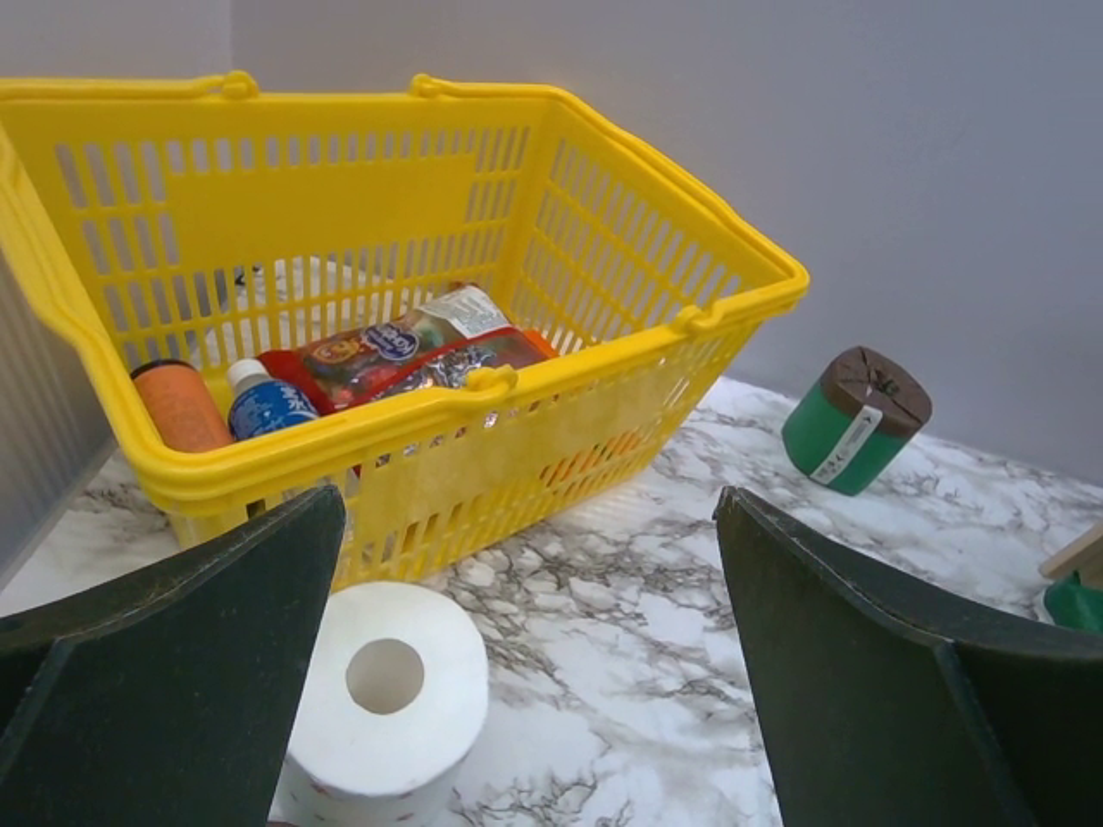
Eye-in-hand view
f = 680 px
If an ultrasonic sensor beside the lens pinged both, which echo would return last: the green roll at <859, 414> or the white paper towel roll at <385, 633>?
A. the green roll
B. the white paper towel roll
A

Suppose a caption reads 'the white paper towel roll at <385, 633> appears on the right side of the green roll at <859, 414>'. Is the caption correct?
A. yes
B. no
B

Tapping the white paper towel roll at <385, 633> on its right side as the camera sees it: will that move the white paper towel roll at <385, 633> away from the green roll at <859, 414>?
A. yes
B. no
A

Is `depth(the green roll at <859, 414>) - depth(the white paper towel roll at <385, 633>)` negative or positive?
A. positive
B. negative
A

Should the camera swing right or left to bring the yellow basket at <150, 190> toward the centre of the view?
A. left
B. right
A

